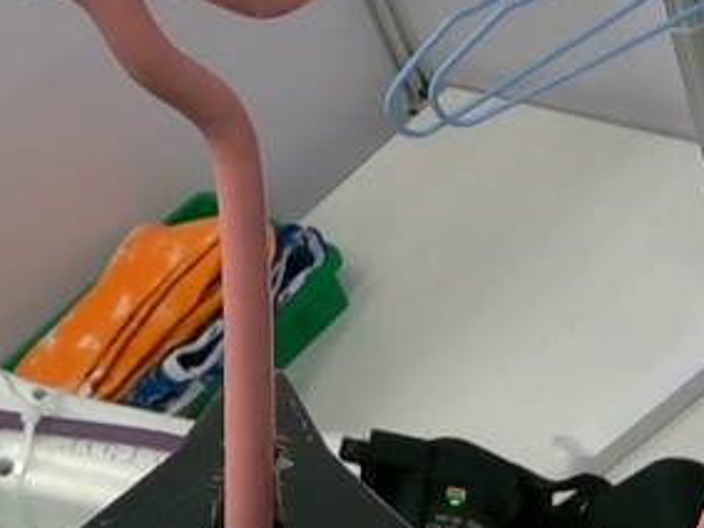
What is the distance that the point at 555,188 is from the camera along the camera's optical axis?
90.2 cm

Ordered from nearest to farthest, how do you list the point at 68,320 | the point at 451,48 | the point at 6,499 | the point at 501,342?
the point at 6,499 < the point at 501,342 < the point at 68,320 < the point at 451,48

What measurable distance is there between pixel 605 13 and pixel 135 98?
44.6cm

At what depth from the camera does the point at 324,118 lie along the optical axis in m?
1.100

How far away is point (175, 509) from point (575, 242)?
0.777 m

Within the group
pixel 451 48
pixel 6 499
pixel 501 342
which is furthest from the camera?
pixel 451 48

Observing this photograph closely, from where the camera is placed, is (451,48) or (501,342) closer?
(501,342)

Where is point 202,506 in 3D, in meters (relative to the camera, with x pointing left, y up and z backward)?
(0.014, -0.023, -0.093)

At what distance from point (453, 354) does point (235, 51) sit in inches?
16.17

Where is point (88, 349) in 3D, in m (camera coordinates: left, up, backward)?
(0.230, -0.075, -0.834)

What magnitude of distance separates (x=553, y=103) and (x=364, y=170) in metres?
0.205

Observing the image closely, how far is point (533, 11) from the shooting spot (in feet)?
3.077

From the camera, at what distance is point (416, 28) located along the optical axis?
1097 millimetres

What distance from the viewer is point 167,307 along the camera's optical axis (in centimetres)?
75.4

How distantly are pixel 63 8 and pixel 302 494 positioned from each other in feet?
2.831

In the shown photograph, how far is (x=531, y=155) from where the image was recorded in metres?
0.951

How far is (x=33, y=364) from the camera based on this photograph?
86.3 cm

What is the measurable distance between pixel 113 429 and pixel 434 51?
813 mm

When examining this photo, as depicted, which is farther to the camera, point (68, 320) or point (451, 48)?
point (451, 48)

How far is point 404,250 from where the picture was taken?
36.34 inches

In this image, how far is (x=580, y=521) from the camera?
0.373m

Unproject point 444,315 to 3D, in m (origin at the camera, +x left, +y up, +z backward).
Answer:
(-0.077, -0.043, -0.839)
